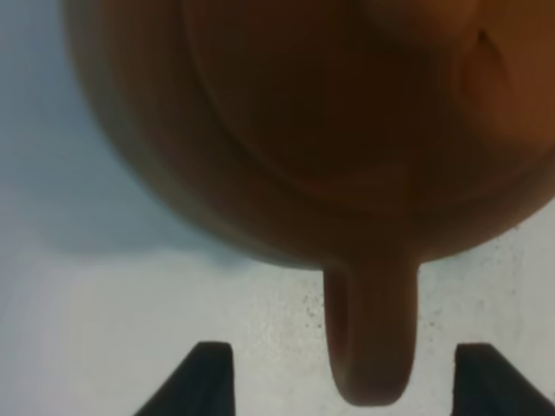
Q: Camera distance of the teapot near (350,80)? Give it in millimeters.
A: 88 mm.
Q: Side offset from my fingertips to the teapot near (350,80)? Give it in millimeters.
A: Left 1 mm.
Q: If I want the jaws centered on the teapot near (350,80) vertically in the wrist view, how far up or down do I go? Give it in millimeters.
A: Up 54 mm.
